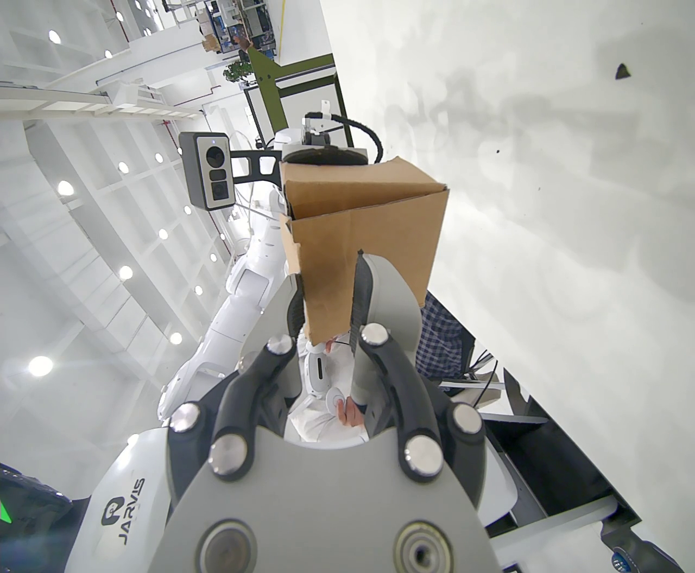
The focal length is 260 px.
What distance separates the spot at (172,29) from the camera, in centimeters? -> 369.6 cm from the camera.
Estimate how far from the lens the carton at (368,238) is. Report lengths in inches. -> Close to 5.5 in.
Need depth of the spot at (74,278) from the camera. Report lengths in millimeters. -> Its depth is about 3372 mm.
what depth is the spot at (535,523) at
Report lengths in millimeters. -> 336 mm, roughly.
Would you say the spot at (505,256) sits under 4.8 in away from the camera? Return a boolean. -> false
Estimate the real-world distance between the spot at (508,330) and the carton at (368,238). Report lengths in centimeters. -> roughly 24.5 cm
